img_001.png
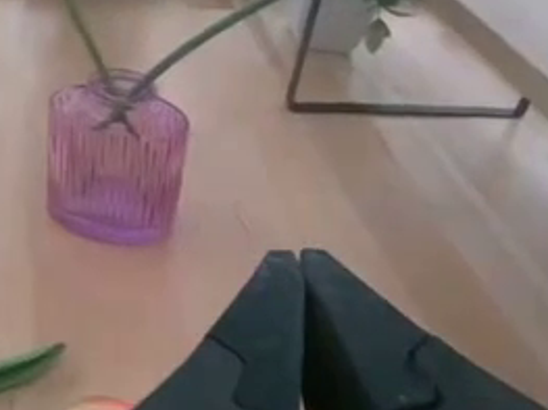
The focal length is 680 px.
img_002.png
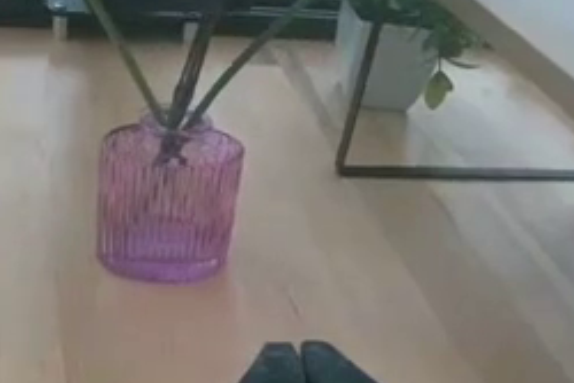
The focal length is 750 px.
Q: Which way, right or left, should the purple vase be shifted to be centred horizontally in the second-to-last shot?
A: Right.
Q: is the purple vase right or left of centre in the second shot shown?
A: Left.
